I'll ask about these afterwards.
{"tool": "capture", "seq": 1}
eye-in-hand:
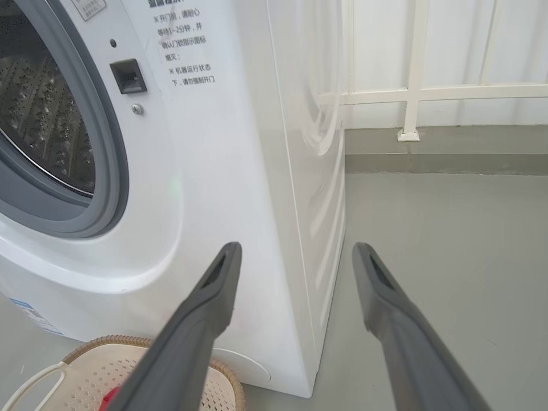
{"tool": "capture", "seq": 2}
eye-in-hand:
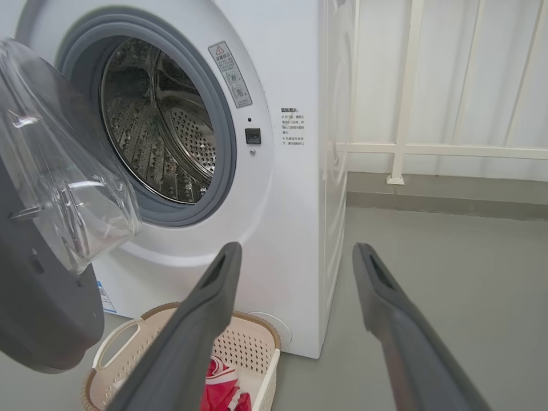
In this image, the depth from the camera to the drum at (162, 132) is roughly 35.6 inches.
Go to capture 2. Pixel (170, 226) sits 22.0 inches from the camera.
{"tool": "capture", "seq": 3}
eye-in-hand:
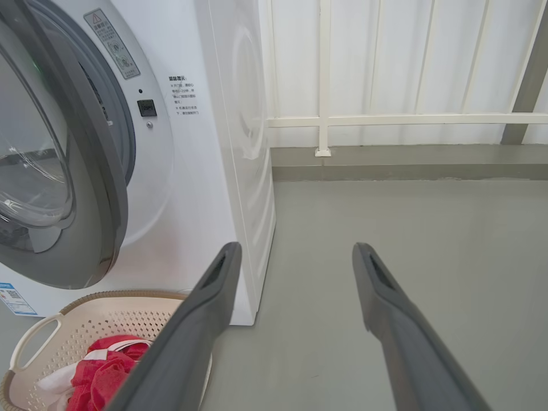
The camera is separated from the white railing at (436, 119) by 49.6 inches.
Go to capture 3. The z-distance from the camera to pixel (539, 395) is 17.4 inches.
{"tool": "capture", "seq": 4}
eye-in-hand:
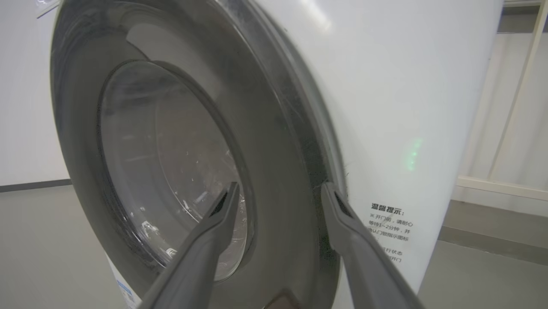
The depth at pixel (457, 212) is 30.6 inches.
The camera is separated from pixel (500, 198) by 32.1 inches.
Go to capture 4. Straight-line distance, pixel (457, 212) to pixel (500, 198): 9.4 inches.
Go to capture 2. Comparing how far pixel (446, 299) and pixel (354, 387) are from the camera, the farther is pixel (446, 299).
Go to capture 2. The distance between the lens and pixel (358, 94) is 51.9 inches.
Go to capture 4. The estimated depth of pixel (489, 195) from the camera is 32.6 inches.
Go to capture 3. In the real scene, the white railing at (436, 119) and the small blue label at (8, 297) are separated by 63.5 inches, point to point.
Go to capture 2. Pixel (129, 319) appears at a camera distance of 29.4 inches.
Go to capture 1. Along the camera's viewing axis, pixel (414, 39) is 35.4 inches out.
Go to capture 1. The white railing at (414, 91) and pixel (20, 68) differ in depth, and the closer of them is pixel (20, 68).
